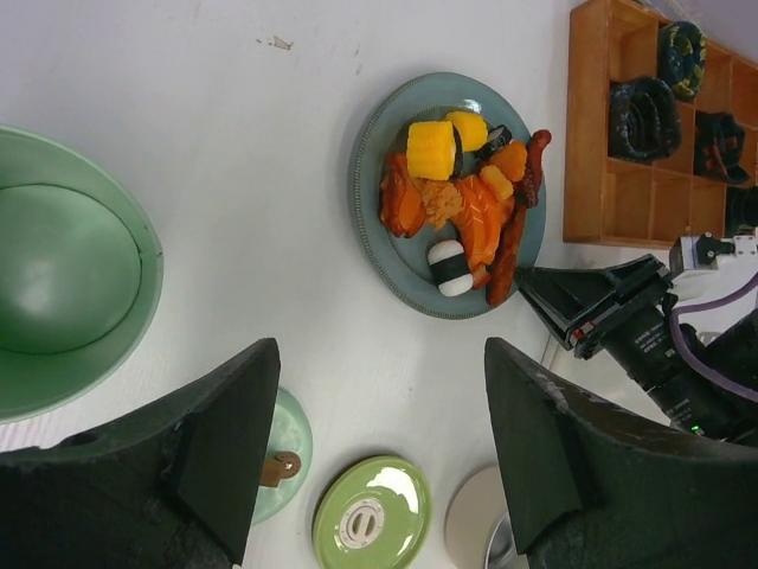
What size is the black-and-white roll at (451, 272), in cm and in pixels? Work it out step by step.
Actual span ≈ 4.7 cm
Opposite edges: (441, 242), (458, 294)
Span in the image = √((458 − 441)² + (294 − 242)²) = 55 px
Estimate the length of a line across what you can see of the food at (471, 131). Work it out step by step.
Actual span ≈ 3.5 cm
Opposite edges: (461, 112), (480, 147)
Span in the image = √((480 − 461)² + (147 − 112)²) = 40 px
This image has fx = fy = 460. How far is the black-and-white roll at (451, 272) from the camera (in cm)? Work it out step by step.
Distance from the camera = focal length × actual span / span in the image = 460 × 4.7 / 55 = 39.3 cm
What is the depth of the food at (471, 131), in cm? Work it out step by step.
Distance from the camera = focal length × actual span / span in the image = 460 × 3.5 / 40 = 40.2 cm
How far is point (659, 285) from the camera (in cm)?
37.5
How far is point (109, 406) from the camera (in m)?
0.304
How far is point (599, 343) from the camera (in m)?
0.405
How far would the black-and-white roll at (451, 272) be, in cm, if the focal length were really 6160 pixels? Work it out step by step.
Distance from the camera = focal length × actual span / span in the image = 6160 × 4.7 / 55 = 526.4 cm
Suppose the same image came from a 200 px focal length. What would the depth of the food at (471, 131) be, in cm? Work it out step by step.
Distance from the camera = focal length × actual span / span in the image = 200 × 3.5 / 40 = 17.5 cm
